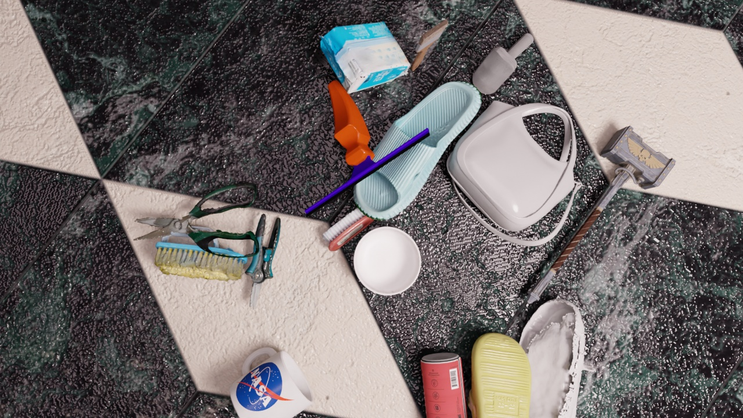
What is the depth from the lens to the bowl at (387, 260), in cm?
83.5
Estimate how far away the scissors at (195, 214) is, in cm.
82.9
